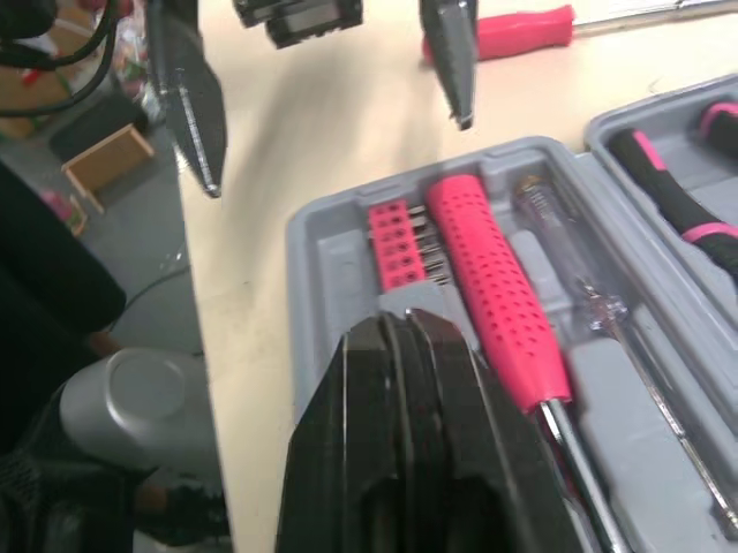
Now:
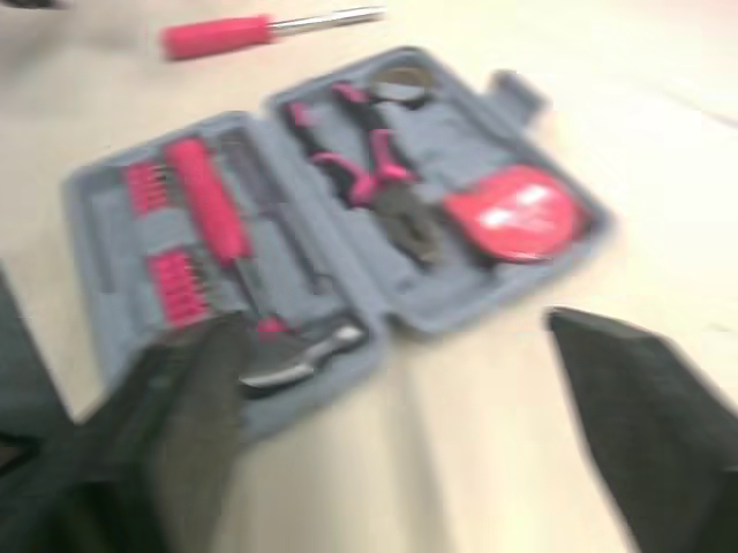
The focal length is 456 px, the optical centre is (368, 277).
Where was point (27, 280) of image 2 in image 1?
[226, 338]
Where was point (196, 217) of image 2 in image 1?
[474, 304]
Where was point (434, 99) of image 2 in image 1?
out of view
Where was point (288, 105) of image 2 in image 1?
[628, 134]
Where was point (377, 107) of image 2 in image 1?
out of view
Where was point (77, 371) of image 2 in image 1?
[263, 507]
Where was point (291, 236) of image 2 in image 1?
[663, 384]
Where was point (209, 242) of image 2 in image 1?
[497, 357]
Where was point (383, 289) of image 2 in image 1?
out of view
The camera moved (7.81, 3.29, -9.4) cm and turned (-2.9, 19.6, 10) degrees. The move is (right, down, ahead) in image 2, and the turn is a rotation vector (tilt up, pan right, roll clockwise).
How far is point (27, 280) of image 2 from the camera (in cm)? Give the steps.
Same point in image 1: (226, 338)
Lens distortion: small
Corrected for the turn = (226, 338) rotated by (2.9, -19.6, -10) degrees = (43, 367)
Parallax in y = 367 - 280 = 87 px
Pixels from centre = 367 - 277 = 90 px
Depth = (focal length × move down - pixels from centre × move ahead) / parallax = (456 × 3.29 - 90 × (-9.4)) / 87 = (1500.24 - (-846)) / 87 = 2346.24 / 87 = 27.0 cm
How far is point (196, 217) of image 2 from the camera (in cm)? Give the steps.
Same point in image 1: (474, 304)
Lens distortion: small
Corrected for the turn = (474, 304) rotated by (2.9, -19.6, -10) degrees = (318, 276)
Parallax in x = 318 - 196 = 122 px
Pixels from centre = 318 - 368 = -50 px
Depth = (focal length × move right - pixels from centre × move ahead) / parallax = (456 × 7.81 - (-50) × (-9.4)) / 122 = (3561.36 - 470) / 122 = 3091.36 / 122 = 25.3 cm
